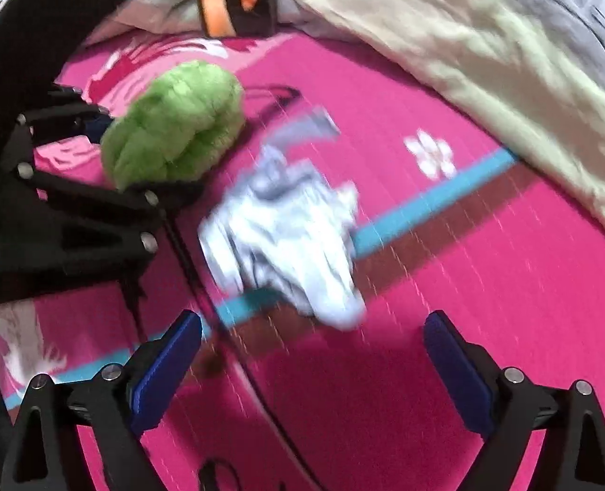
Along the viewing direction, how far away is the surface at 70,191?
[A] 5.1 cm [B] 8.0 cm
B
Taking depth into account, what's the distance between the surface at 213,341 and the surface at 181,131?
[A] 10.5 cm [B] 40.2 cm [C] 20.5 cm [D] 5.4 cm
A
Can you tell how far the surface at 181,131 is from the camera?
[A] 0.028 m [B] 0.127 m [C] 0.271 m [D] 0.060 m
B
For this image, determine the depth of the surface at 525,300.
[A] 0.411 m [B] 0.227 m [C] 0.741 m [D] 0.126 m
D
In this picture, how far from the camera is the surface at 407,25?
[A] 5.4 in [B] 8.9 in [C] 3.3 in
A
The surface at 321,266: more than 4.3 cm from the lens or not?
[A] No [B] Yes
B
